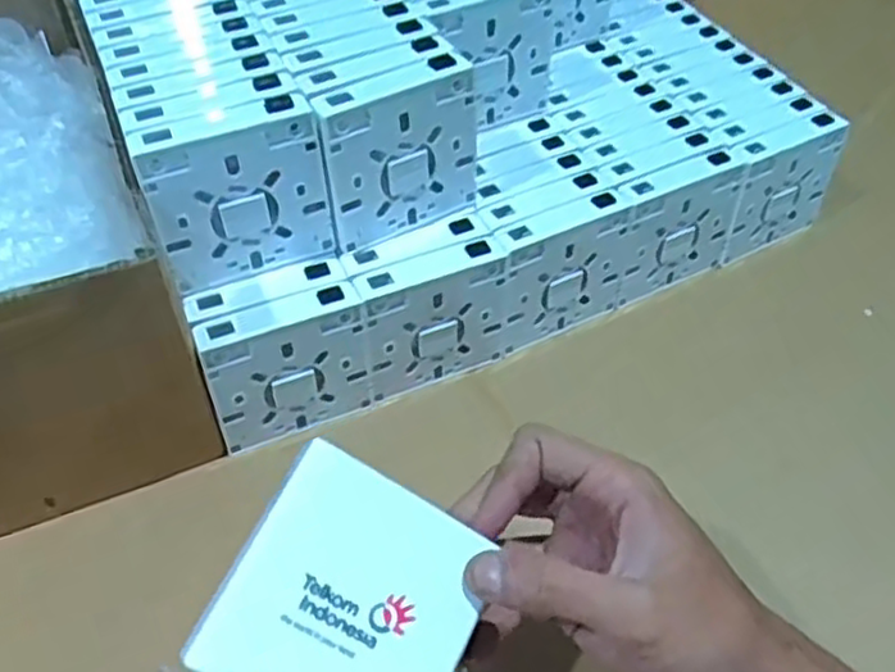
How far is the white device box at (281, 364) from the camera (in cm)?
45.9
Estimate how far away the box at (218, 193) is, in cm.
42.4
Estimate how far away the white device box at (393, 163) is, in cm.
44.9
